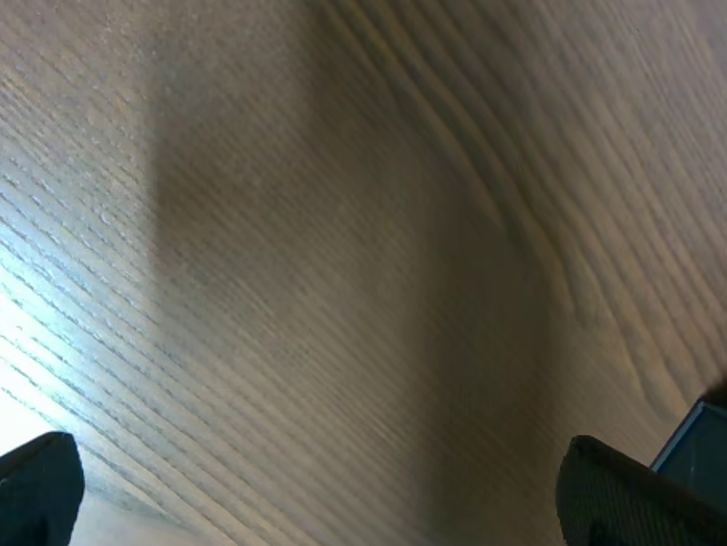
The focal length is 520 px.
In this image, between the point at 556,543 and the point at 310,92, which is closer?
the point at 310,92

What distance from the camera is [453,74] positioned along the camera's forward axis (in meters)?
0.218

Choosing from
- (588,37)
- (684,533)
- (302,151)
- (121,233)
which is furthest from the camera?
(588,37)

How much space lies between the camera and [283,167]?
196 millimetres

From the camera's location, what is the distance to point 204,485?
0.205 meters

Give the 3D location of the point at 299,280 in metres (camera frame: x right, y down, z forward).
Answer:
(-0.026, 0.003, 0.206)

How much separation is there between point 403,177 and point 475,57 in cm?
5.9

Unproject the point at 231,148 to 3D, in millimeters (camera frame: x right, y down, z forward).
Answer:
(-48, -45, 187)

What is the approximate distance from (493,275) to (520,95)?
0.079 m

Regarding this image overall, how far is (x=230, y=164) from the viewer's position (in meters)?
0.188

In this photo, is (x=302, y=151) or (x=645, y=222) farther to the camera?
(x=645, y=222)

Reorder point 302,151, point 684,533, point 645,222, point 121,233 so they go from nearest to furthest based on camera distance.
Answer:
1. point 684,533
2. point 121,233
3. point 302,151
4. point 645,222

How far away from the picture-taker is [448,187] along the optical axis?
0.226 m

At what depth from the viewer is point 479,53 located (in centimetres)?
22.1

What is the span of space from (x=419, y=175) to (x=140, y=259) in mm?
115

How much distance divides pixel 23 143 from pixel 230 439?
0.132 m

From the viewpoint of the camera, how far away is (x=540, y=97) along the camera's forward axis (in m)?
0.237

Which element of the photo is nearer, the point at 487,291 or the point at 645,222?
the point at 487,291

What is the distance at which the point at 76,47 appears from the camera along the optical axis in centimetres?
16.2

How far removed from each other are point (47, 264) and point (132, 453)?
0.256 feet

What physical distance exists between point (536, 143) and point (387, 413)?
0.137m

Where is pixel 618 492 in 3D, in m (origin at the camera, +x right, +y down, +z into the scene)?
(0.037, 0.032, 0.080)

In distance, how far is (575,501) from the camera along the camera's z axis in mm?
93
